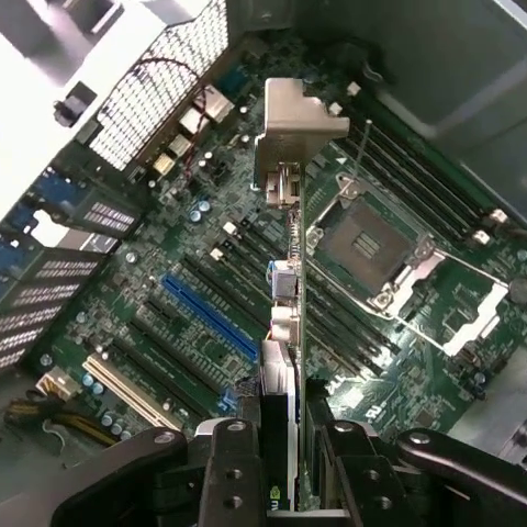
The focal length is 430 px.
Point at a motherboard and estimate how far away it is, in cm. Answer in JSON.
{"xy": [425, 299], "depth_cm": 32.9}
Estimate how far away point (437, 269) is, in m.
0.326
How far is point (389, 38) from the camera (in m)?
0.265
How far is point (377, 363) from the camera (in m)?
0.327
